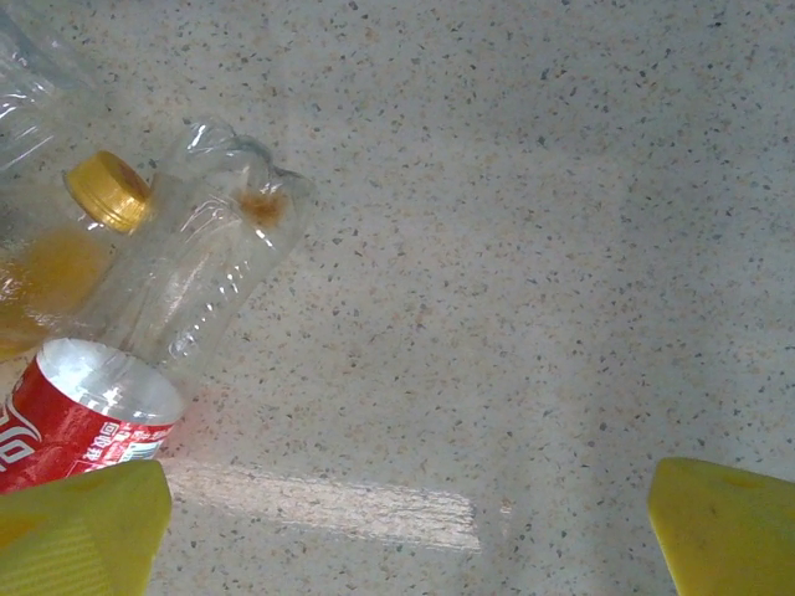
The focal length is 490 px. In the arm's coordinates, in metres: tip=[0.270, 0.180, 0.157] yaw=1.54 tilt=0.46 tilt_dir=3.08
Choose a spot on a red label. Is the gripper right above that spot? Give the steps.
Red label: pixel (54, 440)
Spot straight below the gripper: (402, 373)
Gap right in the image ≈ -0.129 m
Gap up in the image ≈ -0.014 m
Image right, in the arm's axes = (cos(yaw), sin(yaw)) = (cos(1.54), sin(1.54)) = (0.031, 1.000)
Image up, in the arm's axes = (-sin(yaw), cos(yaw)) = (-1.000, 0.031)
Move = gap right × image right + gap up × image up = -0.129 × (0.031, 1.000) + (-0.014) × (-1.000, 0.031) = (0.010, -0.129) m
New position = tip + move = (0.270, 0.180) + (0.010, -0.129) = (0.280, 0.051) m
Distance to move = √(0.010² + (-0.129)²) = 0.129 m
Lined up (within 0.02 m)? 0.129 ≥ 0.02, so no
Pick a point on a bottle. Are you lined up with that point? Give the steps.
Bottle: pixel (106, 388)
Spot straight below the gripper: (402, 373)
Gap right in the image ≈ -0.112 m
Gap up in the image ≈ 0.004 m
Image right, in the arm's axes = (cos(yaw), sin(yaw)) = (cos(1.54), sin(1.54)) = (0.031, 1.000)
Image up, in the arm's axes = (-sin(yaw), cos(yaw)) = (-1.000, 0.031)
Move = gap right × image right + gap up × image up = -0.112 × (0.031, 1.000) + 0.004 × (-1.000, 0.031) = (-0.007, -0.112) m
New position = tip + move = (0.270, 0.180) + (-0.007, -0.112) = (0.263, 0.068) m
Distance to move = √((-0.007)² + (-0.112)²) = 0.112 m
Lined up (within 0.02 m)? 0.112 ≥ 0.02, so no
